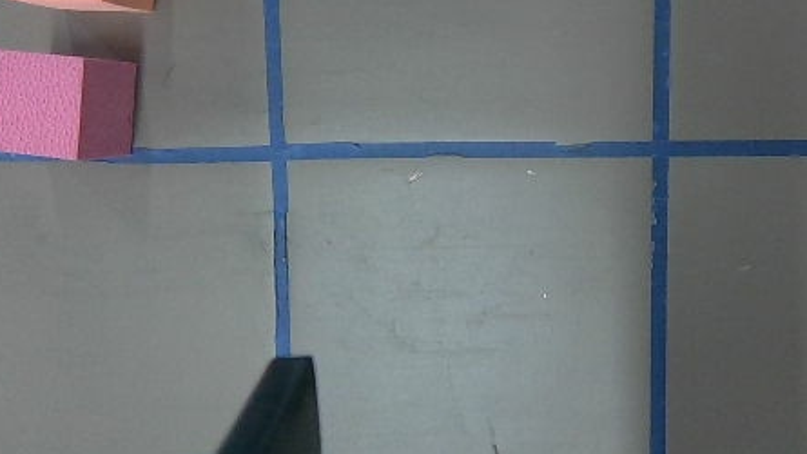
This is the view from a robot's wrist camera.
The gap from the gripper tips to the pinkish-red block is around 43.3 cm.
